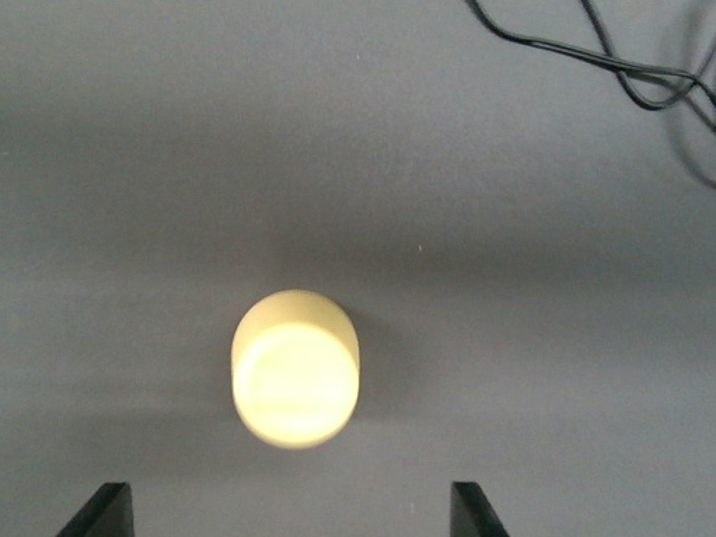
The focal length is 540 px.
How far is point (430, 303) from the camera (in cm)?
32.9
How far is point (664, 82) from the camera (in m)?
0.322
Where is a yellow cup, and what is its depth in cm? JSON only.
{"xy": [296, 369], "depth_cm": 23.9}
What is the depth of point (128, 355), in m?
0.322
